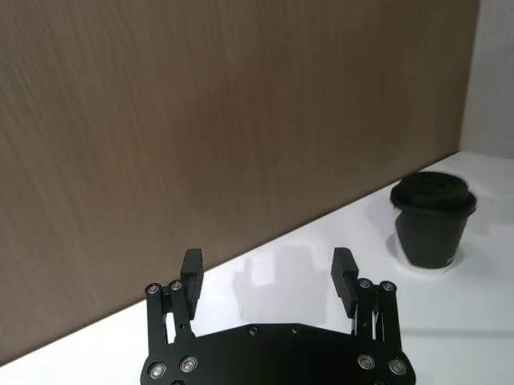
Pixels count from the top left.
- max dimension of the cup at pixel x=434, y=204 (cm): 12.0
